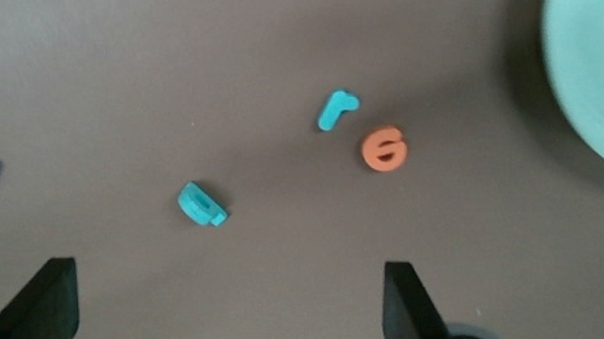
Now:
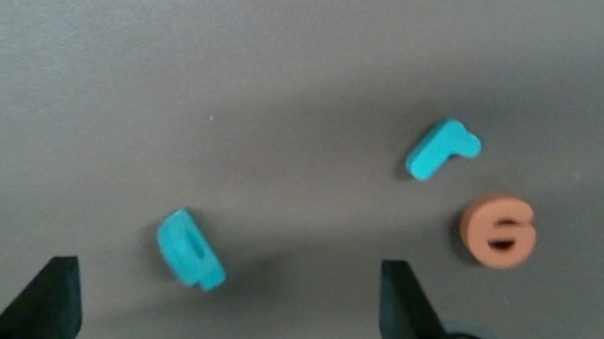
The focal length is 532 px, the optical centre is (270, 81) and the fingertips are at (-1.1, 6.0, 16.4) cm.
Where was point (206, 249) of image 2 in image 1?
[210, 202]
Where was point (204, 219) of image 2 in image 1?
[205, 184]
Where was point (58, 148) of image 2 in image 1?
[105, 165]
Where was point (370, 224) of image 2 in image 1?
[305, 163]
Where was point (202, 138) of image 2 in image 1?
[190, 137]
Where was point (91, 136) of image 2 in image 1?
[123, 153]
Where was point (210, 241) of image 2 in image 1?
[212, 196]
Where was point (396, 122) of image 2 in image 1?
[304, 98]
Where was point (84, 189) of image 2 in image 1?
[128, 185]
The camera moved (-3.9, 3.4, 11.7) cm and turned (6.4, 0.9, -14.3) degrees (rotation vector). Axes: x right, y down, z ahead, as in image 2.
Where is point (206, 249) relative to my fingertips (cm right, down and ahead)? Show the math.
In image 1: (210, 202)
Lens distortion: small
Corrected for the turn = (210, 202) rotated by (-6.4, -0.9, 14.3) degrees = (163, 246)
Disparity in x = 163 − 206 = -43 px
Pixels from centre = 163 − 270 = -107 px
Depth = (focal length × move right − pixels from centre × move ahead) ÷ disparity = (532 × (-3.9) − (-107) × 11.7) ÷ (-43) = (-2074.8 − (-1251.9)) ÷ (-43) = -822.9 ÷ (-43) = 19.1 cm
Right of the camera = (x − centre x) × depth ÷ focal length = (206 − 270) × 19.1 ÷ 532 = -2.3 cm
Down from the camera = (y − centre y) × depth ÷ focal length = (249 − 81) × 19.1 ÷ 532 = 6.0 cm
Offset = (right, down, depth) − fingertips = (-2.3, 6.0, 19.1) − (-1.1, 6.0, 16.4) = (-1.2, 0.0, 2.7) cm
Between the fingers? no
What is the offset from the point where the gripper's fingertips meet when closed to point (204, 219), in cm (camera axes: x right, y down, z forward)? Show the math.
In image 1: (205, 184)
Lens distortion: small
Corrected for the turn = (205, 184) rotated by (-6.4, -0.9, 14.3) degrees = (163, 226)
Disparity in x = 163 − 204 = -41 px
Pixels from centre = 163 − 270 = -107 px
Depth = (focal length × move right − pixels from centre × move ahead) ÷ disparity = (532 × (-3.9) − (-107) × 11.7) ÷ (-41) = (-2074.8 − (-1251.9)) ÷ (-41) = -822.9 ÷ (-41) = 20.1 cm
Right of the camera = (x − centre x) × depth ÷ focal length = (204 − 270) × 20.1 ÷ 532 = -2.5 cm
Down from the camera = (y − centre y) × depth ÷ focal length = (219 − 81) × 20.1 ÷ 532 = 5.2 cm
Offset = (right, down, depth) − fingertips = (-2.5, 5.2, 20.1) − (-1.1, 6.0, 16.4) = (-1.4, -0.8, 3.7) cm
Between the fingers? no
